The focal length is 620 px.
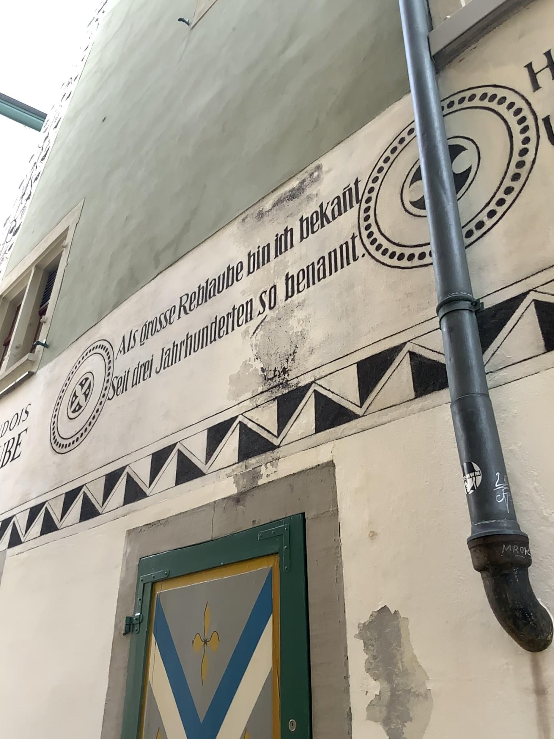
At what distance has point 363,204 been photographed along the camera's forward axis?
2406mm

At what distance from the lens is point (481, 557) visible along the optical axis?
4.57 feet

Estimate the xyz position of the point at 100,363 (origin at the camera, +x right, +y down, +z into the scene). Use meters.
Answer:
(-1.03, 0.01, 3.62)

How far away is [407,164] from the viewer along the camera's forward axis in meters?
2.31

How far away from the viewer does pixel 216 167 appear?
11.6 ft

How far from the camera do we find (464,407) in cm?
160

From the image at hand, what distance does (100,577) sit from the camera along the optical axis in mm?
2793

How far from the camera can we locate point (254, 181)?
10.2ft

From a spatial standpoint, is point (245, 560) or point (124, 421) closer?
point (245, 560)

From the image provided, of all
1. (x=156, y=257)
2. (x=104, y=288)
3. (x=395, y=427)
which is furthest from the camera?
(x=104, y=288)

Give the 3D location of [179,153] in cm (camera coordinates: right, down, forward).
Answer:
(-66, -141, 417)

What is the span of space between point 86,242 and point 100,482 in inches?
100

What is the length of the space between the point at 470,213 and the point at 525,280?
1.07ft

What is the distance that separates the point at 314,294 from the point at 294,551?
980 millimetres

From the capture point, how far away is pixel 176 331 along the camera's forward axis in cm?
310

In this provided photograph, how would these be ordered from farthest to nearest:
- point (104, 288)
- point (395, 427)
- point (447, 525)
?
point (104, 288)
point (395, 427)
point (447, 525)

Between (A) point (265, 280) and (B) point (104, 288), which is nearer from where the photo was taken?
(A) point (265, 280)

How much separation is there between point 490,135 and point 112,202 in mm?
3560

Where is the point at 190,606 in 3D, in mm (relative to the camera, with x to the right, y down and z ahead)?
(-315, 900, 2270)

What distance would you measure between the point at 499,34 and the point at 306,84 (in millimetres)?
1170

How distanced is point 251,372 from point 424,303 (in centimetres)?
83

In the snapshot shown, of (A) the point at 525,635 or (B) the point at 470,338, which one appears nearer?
(A) the point at 525,635

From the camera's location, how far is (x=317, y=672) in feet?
5.80
